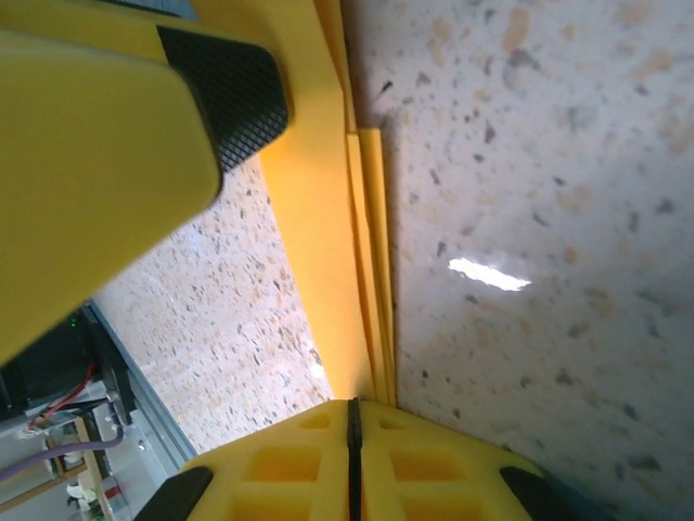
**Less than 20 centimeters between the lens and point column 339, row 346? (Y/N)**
Y

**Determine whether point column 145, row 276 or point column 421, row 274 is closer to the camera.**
point column 421, row 274

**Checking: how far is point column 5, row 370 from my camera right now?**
roughly 35.7 centimeters

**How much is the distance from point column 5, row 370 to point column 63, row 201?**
roughly 42.6 centimeters

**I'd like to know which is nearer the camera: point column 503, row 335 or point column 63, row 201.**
point column 63, row 201

